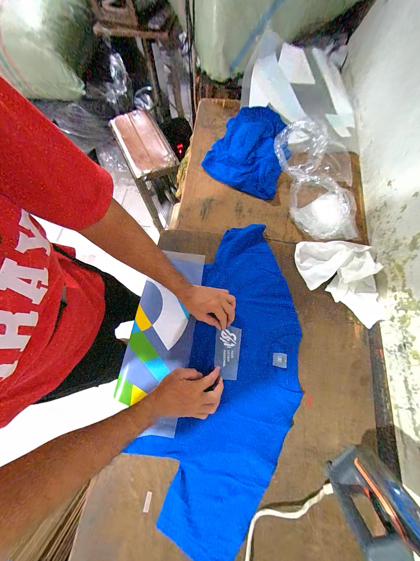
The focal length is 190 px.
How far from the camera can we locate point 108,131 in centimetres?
118.9

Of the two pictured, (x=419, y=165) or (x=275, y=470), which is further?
(x=419, y=165)

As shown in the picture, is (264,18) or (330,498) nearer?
(330,498)

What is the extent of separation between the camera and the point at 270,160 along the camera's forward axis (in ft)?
1.99

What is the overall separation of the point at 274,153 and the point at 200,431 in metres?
0.80

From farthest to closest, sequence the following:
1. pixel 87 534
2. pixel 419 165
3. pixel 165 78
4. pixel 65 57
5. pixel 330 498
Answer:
pixel 165 78 → pixel 65 57 → pixel 419 165 → pixel 330 498 → pixel 87 534

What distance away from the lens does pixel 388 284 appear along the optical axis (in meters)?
0.51

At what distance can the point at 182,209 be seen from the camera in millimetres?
598

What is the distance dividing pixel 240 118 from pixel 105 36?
41.61 inches

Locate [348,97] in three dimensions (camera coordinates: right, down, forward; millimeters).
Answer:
(622, -821, 837)

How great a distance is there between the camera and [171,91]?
4.925ft

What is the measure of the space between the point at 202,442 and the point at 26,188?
54.9 centimetres

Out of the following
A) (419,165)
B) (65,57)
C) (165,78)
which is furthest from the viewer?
(165,78)

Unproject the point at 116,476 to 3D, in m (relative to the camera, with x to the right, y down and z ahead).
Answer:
(-0.195, 0.406, 0.387)

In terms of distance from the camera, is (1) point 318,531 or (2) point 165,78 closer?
(1) point 318,531

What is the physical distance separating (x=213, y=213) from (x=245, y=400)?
528mm

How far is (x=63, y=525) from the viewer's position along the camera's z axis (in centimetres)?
58.0

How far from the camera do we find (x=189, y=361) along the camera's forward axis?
461 mm

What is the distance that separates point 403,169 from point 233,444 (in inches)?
32.28

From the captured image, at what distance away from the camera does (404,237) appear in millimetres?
475

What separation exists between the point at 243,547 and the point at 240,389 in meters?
0.27

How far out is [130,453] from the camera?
393mm

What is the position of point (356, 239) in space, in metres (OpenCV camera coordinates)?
(0.458, -0.128, 0.584)
